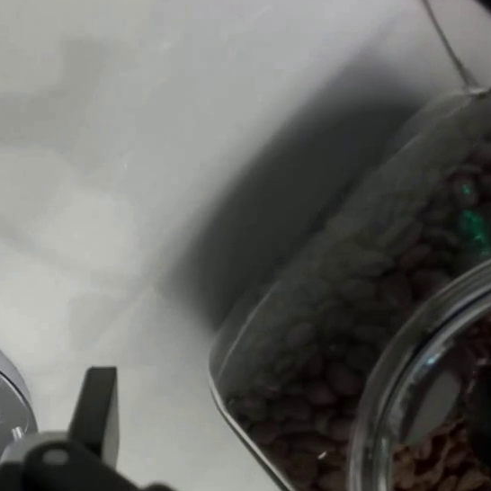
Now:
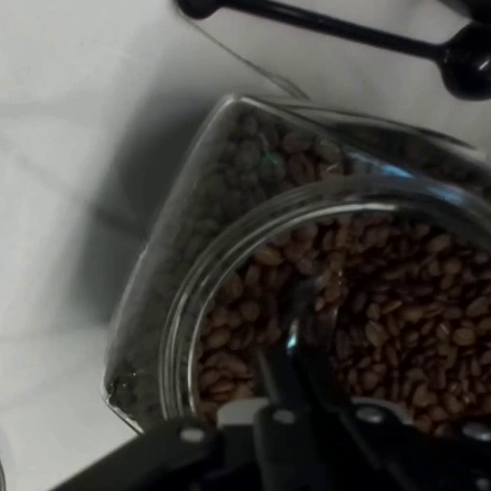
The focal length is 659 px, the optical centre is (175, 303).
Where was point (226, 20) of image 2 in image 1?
[457, 5]
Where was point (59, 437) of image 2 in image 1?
hidden
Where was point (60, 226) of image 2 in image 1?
[194, 187]
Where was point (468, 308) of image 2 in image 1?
out of view
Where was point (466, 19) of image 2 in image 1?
out of view
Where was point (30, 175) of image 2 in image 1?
[186, 117]
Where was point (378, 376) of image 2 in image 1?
out of view
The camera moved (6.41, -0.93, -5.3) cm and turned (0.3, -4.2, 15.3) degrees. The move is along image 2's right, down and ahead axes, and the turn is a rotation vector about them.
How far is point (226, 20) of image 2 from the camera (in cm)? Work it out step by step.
Same point in image 1: (457, 5)
Lens distortion: small
Corrected for the turn = (457, 5) rotated by (-0.3, 4.2, -15.3) degrees = (422, -72)
Shift in x = 422 − 226 = 196 px
Pixels from centre = 422 − 175 = 247 px
Depth = (focal length × move right − pixels from centre × move ahead) / shift = (659 × 6.41 − 247 × (-5.3)) / 196 = (4224.19 − (-1309.1)) / 196 = 5533.29 / 196 = 28.2 cm
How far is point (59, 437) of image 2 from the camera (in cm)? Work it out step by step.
Same point in image 1: hidden, so can't triangulate
Estimated depth ≈ 34.9 cm
